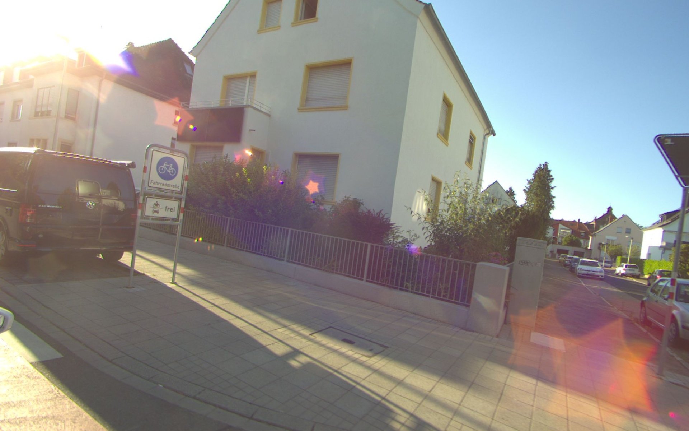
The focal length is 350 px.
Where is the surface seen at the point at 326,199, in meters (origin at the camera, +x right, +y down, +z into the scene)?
(-0.63, -0.82, 11.47)

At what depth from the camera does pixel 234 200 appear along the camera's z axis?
8.87 m

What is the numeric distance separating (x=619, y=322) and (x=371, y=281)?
24.0ft

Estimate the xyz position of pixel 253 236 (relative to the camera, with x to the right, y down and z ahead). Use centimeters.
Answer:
(-231, 26, 887)

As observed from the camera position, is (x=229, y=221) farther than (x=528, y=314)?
Yes

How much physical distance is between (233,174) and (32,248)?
15.6ft

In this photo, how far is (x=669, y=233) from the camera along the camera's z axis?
50.5 metres

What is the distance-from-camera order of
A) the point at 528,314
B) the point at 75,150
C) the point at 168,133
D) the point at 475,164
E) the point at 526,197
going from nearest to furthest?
the point at 528,314 → the point at 475,164 → the point at 75,150 → the point at 168,133 → the point at 526,197

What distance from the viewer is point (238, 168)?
9989 mm

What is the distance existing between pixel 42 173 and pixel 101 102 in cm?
1832

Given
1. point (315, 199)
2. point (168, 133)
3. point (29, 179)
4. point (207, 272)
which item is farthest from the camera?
point (168, 133)

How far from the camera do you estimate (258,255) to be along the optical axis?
872 cm

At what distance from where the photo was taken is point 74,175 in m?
5.92

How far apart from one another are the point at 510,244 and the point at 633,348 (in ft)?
32.2

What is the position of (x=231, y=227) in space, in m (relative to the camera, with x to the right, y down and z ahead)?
(-3.04, 0.05, 9.38)

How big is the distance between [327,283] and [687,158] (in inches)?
247

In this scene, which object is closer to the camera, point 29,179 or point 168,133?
point 29,179

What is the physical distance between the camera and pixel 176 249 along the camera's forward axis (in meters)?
10.1

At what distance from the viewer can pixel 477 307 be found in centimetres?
588

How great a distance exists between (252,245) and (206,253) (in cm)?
159

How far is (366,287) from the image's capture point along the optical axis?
22.9ft

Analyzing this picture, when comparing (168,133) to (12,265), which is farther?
(168,133)

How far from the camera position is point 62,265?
6.69m
